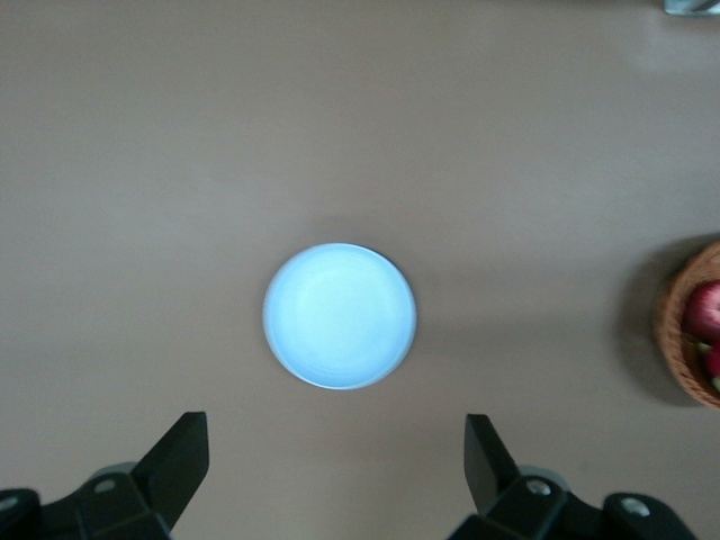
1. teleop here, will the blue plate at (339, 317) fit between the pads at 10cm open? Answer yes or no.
no
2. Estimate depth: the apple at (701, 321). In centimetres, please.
approximately 54cm
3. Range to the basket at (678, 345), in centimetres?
approximately 56cm
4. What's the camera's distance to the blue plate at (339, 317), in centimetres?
approximately 60cm
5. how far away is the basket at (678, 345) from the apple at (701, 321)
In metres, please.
approximately 0.04m
